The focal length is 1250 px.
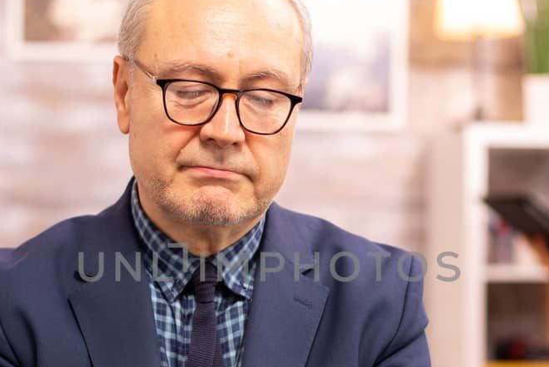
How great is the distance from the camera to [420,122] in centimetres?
401

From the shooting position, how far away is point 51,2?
380 cm

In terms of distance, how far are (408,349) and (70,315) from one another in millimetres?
409

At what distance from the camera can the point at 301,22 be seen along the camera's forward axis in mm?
1568

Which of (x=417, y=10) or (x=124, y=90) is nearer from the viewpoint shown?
(x=124, y=90)

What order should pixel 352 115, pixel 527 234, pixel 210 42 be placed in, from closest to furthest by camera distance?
1. pixel 210 42
2. pixel 527 234
3. pixel 352 115

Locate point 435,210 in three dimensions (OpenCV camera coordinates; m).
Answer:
(0.50, 0.08, 3.88)

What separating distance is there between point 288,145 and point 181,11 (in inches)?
8.2

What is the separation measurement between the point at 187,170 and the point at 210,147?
4 centimetres

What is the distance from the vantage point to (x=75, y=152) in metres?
3.79

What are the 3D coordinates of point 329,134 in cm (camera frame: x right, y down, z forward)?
(17, -15, 393)

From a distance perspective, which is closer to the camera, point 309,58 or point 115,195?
point 309,58

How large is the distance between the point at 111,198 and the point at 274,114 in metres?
2.33

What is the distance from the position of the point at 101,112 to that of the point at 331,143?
0.72 meters

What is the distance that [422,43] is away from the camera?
4032mm

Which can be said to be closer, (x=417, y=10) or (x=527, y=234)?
(x=527, y=234)

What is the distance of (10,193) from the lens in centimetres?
376

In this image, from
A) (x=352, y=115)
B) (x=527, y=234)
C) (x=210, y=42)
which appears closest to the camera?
(x=210, y=42)

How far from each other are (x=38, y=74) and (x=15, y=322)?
2451mm

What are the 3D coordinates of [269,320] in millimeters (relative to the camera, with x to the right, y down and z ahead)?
(-6, 161, 1458)

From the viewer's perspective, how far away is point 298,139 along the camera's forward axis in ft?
12.8

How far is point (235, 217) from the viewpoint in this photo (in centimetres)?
150

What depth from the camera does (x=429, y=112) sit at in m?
4.02
